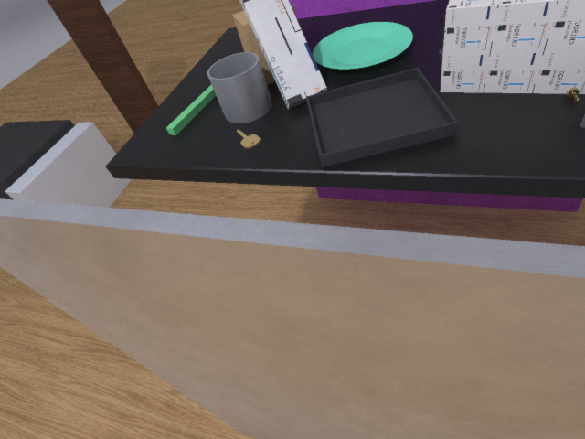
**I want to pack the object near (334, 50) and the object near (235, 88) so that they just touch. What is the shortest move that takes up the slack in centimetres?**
10.5 centimetres.

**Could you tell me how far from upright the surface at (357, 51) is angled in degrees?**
90 deg.

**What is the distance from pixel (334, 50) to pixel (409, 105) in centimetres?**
24.1 centimetres.

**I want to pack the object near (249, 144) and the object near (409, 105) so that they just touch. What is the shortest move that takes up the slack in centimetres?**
8.1 centimetres.

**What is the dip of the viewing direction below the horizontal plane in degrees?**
46 deg.

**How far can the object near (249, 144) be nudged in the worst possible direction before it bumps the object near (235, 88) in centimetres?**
2.0 centimetres.

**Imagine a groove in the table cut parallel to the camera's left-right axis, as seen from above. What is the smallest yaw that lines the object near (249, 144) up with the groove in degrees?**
57 deg.

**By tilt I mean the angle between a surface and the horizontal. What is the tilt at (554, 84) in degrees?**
90 deg.

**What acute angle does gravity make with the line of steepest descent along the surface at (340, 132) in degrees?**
90 deg.

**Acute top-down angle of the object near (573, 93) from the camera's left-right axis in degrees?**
82 deg.

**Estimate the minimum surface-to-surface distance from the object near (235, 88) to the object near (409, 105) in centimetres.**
6.6 centimetres.

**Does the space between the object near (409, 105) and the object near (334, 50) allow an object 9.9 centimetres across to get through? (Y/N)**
N.

